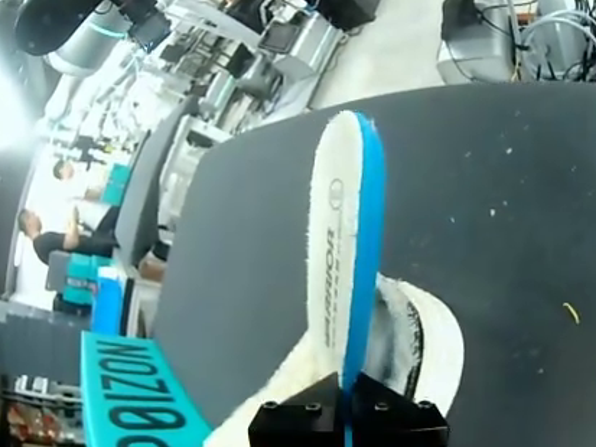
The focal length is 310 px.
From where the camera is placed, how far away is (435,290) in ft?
0.53

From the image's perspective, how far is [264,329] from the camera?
272 mm

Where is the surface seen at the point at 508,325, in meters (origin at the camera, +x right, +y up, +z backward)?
(0.108, -0.050, -0.123)

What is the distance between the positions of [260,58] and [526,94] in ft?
7.27

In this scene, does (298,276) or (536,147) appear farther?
(298,276)

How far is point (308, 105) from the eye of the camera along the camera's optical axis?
66.67 inches

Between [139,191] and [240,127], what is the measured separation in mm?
1255

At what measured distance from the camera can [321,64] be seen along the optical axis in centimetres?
171.2

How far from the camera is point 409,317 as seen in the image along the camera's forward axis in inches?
4.99

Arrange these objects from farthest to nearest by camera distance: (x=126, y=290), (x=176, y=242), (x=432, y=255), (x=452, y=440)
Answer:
(x=126, y=290) > (x=176, y=242) > (x=432, y=255) > (x=452, y=440)

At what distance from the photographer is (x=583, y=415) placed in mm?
73

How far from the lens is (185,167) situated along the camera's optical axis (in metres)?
3.00

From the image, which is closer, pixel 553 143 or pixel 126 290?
pixel 553 143

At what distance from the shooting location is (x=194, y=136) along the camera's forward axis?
3.962ft

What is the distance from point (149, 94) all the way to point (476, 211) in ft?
15.47

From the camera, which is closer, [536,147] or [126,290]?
[536,147]

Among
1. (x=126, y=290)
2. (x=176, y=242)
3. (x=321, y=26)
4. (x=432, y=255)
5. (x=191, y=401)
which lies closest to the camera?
(x=432, y=255)

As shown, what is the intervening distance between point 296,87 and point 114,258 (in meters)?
1.56

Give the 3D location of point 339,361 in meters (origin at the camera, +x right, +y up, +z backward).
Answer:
(0.014, -0.050, -0.102)

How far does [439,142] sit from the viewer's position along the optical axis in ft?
0.64

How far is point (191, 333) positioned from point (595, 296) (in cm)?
44.6

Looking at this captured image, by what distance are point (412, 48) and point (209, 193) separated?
1403 mm

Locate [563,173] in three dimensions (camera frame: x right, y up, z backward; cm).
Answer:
(14.5, 3.5, -12.1)
